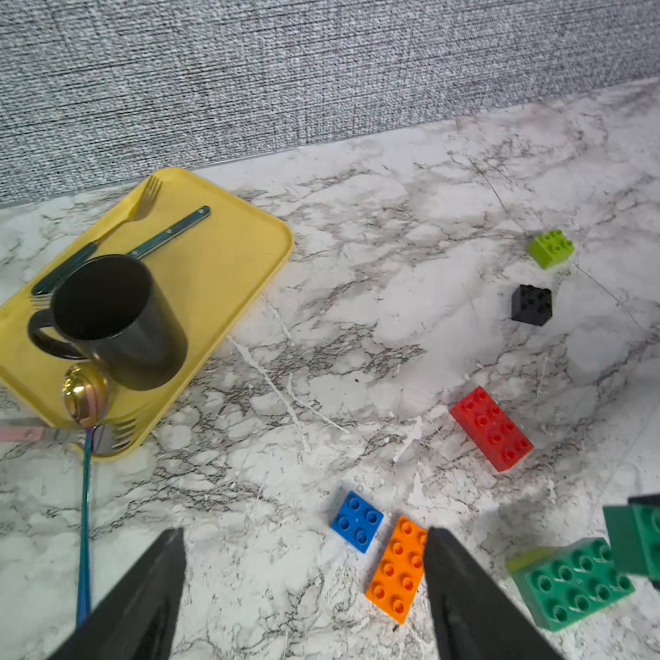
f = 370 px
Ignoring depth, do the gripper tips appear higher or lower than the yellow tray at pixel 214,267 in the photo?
Lower.

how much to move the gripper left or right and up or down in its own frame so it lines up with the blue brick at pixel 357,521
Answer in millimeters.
47 millimetres to the right; 162 millimetres down.

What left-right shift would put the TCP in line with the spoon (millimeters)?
184 millimetres to the left.

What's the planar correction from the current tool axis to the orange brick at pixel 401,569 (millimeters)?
79 millimetres to the right; 187 millimetres down.

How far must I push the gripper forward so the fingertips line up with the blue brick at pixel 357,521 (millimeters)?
134 millimetres.

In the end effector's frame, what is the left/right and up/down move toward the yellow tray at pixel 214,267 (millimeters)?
92 millimetres to the left; 33 millimetres down.

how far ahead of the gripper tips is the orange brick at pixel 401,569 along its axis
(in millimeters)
114 millimetres.

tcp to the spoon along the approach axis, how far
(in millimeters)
204 millimetres.

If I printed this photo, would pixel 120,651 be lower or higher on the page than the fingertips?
Lower.

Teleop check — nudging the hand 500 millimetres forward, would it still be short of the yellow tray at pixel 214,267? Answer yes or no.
No.

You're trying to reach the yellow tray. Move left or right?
Left.

